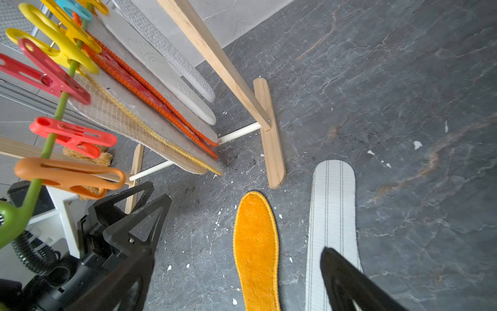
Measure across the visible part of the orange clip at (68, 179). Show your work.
Real size ~ 2.0 cm
Endpoints: (67, 190), (72, 162)
Apparent size = sqrt((72 - 67)**2 + (190 - 162)**2) = 28 px
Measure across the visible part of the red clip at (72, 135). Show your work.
Real size ~ 1.9 cm
Endpoints: (69, 148), (75, 125)
Apparent size = sqrt((75 - 69)**2 + (148 - 125)**2) = 24 px
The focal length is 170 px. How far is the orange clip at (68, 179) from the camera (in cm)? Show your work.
Depth = focal length * real size / apparent size = 170 * 2.0 / 28 = 12.1 cm
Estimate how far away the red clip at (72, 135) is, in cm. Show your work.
Depth = focal length * real size / apparent size = 170 * 1.9 / 24 = 13.5 cm
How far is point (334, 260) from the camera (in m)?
0.083
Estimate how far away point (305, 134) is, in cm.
29.9
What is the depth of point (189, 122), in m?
0.278
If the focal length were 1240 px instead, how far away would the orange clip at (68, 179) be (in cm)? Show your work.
Depth = focal length * real size / apparent size = 1240 * 2.0 / 28 = 88.6 cm
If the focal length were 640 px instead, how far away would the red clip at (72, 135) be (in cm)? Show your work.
Depth = focal length * real size / apparent size = 640 * 1.9 / 24 = 50.7 cm
